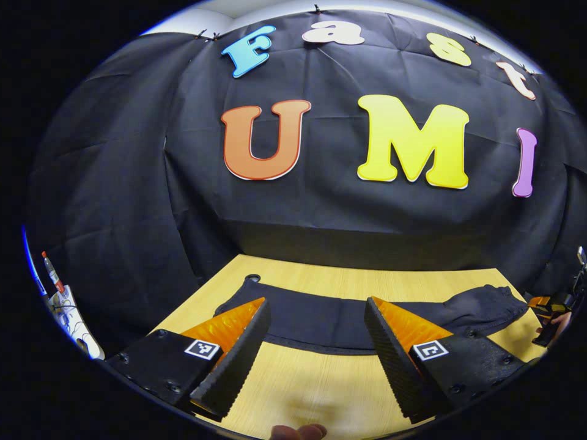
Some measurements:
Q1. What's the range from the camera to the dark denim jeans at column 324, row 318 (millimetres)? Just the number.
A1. 424

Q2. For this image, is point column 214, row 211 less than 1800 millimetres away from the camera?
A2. yes

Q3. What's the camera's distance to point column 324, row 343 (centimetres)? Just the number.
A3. 34

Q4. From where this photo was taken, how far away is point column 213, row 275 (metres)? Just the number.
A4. 0.81

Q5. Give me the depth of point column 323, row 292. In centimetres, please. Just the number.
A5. 54

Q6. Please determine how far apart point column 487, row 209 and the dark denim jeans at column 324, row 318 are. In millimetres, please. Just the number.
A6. 636

